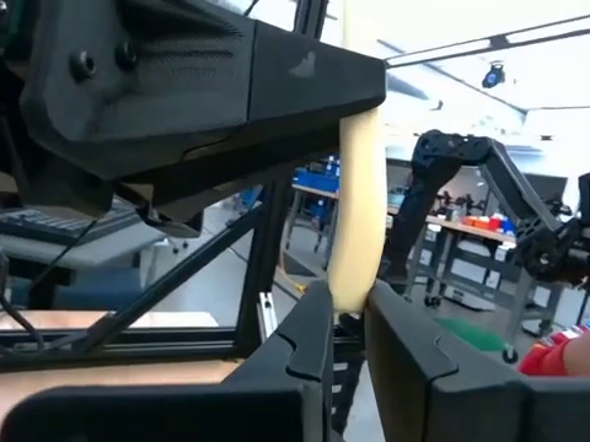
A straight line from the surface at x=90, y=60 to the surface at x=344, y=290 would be 8.1 cm long.
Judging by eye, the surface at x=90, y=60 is 9.3 cm from the camera.
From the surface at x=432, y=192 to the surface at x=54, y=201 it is 68.2 cm.
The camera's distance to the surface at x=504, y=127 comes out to 520.4 cm.
